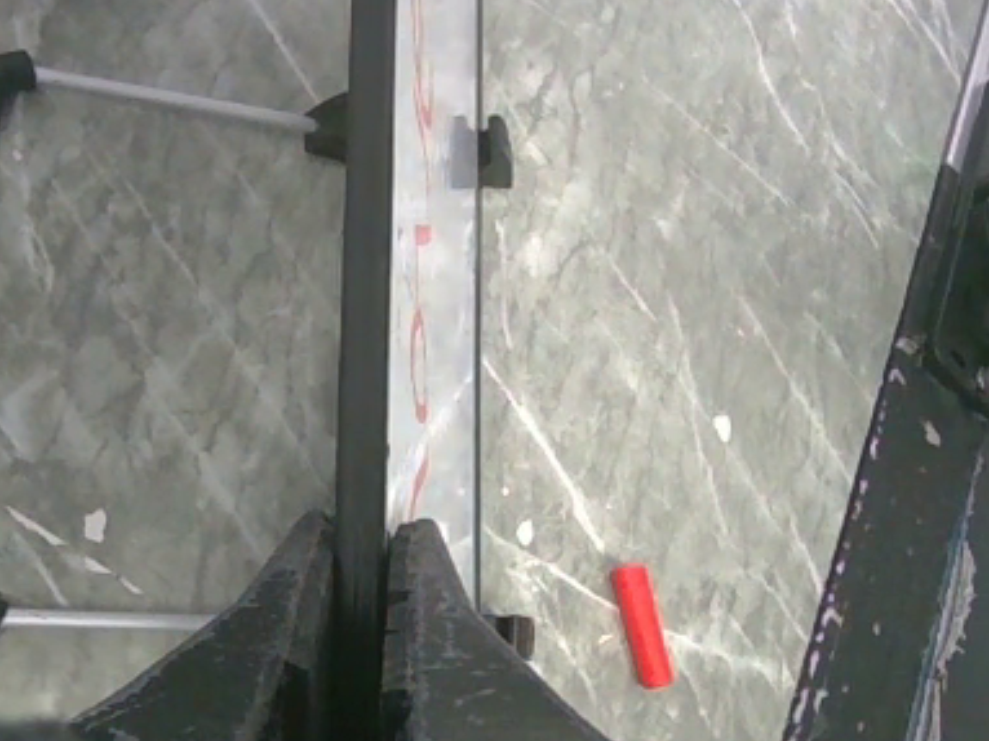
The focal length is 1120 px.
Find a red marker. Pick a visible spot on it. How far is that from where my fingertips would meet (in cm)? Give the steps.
Where the fingertips would meet: at (371, 541), depth ~ 14.9 cm
Red marker: at (628, 582), depth ~ 37.6 cm
Forward = object depth - fingertip depth = 37.6 - 14.9 = 22.7 cm
Right of the fingertips ~ 7.7 cm
Down from the fingertips ~ 4.1 cm
Total distance = sqrt(forward**2 + right**2 + down**2) = sqrt(22.7**2 + 7.7**2 + 4.1**2) = 24.3 cm
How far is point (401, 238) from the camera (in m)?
0.14
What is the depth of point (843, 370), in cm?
47.1
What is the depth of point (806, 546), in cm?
43.6
